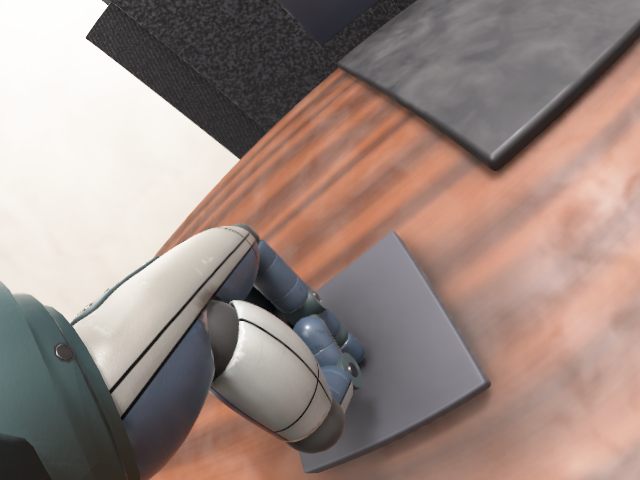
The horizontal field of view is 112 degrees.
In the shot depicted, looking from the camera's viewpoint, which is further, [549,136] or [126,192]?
[126,192]

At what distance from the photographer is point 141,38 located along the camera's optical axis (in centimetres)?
52.1

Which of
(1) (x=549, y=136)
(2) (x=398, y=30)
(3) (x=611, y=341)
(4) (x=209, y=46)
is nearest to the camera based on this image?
(3) (x=611, y=341)

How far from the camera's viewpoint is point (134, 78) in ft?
3.515

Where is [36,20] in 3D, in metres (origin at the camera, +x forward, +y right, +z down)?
(0.750, -1.147, -0.888)

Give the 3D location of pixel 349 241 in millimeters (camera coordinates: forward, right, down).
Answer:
(250, 23, 1)

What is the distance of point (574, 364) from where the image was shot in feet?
0.359

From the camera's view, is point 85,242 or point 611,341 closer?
point 611,341

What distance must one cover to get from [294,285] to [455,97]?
0.198 metres

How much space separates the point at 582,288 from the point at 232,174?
48.1cm

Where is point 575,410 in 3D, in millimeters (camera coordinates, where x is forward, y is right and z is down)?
(99, 112, 74)

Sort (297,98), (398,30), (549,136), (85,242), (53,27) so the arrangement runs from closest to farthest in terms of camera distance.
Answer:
(549,136)
(398,30)
(297,98)
(53,27)
(85,242)

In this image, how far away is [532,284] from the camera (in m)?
0.143

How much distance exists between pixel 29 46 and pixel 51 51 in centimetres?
12.4

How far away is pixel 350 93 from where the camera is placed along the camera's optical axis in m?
0.380

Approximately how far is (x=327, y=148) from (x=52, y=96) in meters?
1.413

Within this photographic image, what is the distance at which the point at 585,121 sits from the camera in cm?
15.5

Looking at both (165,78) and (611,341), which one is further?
(165,78)

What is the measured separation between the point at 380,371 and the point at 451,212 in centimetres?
11.0

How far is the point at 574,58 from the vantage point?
6.38 inches

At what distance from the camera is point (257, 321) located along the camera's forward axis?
0.272ft

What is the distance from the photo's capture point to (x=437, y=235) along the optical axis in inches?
7.83

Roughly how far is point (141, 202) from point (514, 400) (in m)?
1.639
